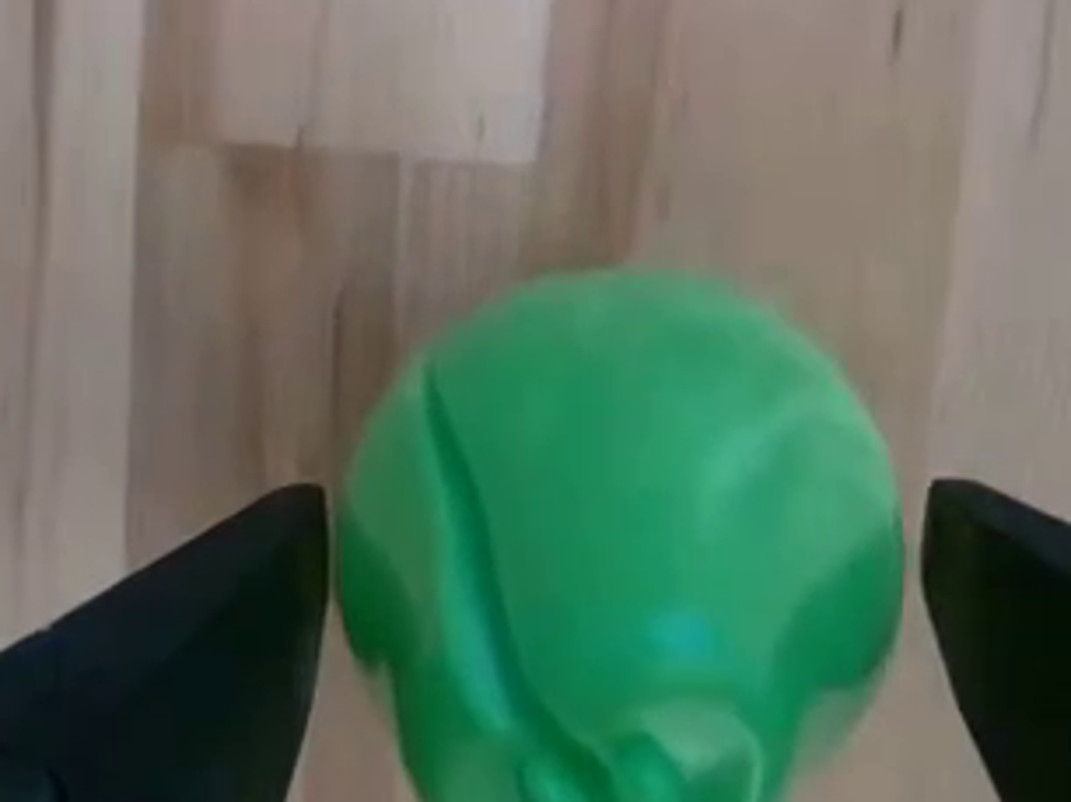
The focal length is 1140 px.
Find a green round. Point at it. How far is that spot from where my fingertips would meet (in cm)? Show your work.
Where the fingertips would meet: pixel (640, 529), depth: about 10.9 cm
Green round: pixel (624, 572), depth: about 7.5 cm
Ahead = object depth - fingertip depth = 7.5 - 10.9 = -3.4 cm
Right of the fingertips: about -0.4 cm
Down from the fingertips: about -0.3 cm
Straight-line distance = sqrt(ahead^2 + right^2 + down^2) = sqrt((-3.4)^2 + (-0.4)^2 + (-0.3)^2) = 3.4 cm
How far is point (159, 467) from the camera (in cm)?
12.7
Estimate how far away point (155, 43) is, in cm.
12.2
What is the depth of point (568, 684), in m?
0.072
